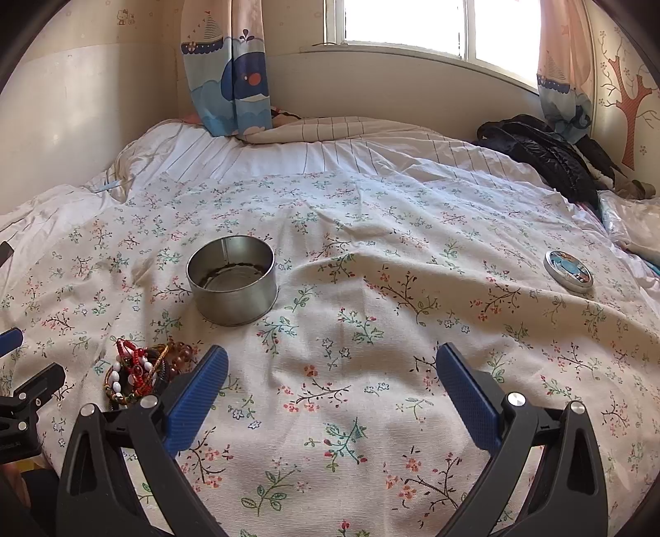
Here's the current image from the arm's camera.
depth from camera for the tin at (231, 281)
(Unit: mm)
Its depth is about 292 millimetres.

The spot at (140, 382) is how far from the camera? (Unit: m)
Approximately 0.145 metres.

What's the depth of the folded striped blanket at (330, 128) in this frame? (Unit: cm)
81.3 centimetres.

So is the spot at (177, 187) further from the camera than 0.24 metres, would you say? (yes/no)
Yes.

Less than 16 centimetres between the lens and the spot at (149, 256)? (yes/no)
No.

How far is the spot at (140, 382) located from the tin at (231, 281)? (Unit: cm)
About 16.9 centimetres.

